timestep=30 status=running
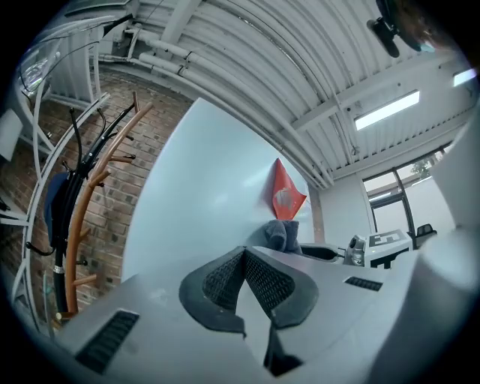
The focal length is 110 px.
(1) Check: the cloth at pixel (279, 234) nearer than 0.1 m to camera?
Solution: No
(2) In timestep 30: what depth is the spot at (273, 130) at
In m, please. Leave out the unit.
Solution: 1.281
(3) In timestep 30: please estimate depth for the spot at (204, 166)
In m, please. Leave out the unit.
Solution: 0.164
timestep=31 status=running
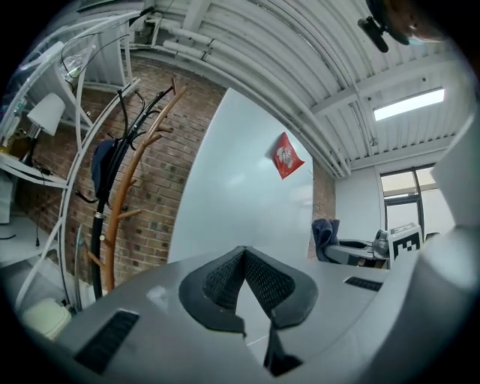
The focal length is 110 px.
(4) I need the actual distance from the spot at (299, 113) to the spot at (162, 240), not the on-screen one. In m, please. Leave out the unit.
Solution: 2.323
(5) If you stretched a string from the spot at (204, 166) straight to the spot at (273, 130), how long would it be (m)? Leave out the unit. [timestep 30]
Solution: 1.394
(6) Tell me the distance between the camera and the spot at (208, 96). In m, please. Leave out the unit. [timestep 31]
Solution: 0.929
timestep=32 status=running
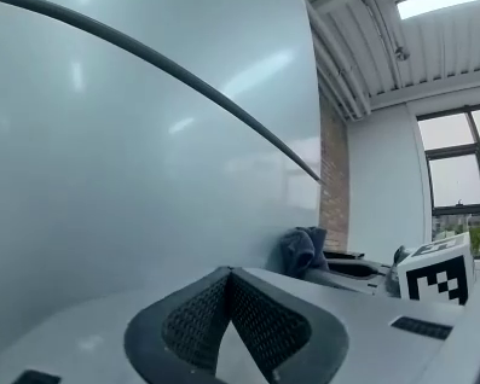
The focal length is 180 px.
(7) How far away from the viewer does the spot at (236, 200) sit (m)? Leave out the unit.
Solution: 0.174
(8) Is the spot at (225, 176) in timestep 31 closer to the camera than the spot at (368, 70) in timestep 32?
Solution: Yes
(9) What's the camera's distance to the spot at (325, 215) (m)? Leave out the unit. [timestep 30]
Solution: 2.411
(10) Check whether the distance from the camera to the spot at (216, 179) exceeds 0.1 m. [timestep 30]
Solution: Yes
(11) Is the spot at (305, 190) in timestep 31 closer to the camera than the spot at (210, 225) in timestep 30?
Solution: No
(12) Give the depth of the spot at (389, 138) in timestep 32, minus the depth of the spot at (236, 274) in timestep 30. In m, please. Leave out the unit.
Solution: 2.217
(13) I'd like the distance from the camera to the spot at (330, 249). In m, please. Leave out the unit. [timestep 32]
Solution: 1.962
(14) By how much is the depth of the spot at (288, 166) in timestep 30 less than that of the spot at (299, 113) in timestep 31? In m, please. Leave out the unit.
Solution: 1.144
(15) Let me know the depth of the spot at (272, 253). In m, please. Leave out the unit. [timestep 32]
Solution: 0.219
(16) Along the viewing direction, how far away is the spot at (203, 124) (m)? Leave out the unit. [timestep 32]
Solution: 0.146
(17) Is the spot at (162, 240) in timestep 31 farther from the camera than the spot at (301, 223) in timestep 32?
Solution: Yes
